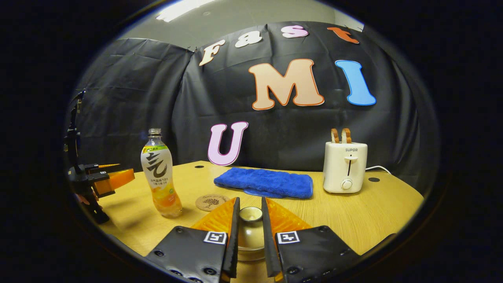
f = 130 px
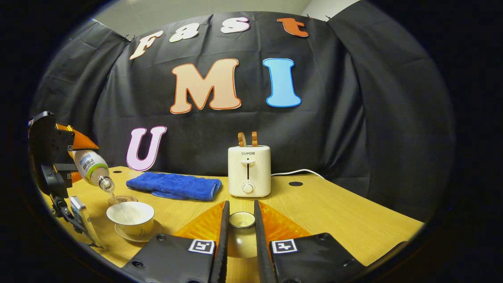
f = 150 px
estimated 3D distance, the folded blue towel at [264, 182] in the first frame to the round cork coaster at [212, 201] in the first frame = 18 centimetres
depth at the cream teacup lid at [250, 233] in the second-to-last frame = 9 centimetres
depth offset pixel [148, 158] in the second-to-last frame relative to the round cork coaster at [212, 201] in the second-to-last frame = -12 centimetres
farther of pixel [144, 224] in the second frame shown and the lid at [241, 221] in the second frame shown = Pixel [144, 224] in the second frame shown
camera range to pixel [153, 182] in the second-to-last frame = 19 centimetres
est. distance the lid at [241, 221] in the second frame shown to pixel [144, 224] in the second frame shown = 17 centimetres
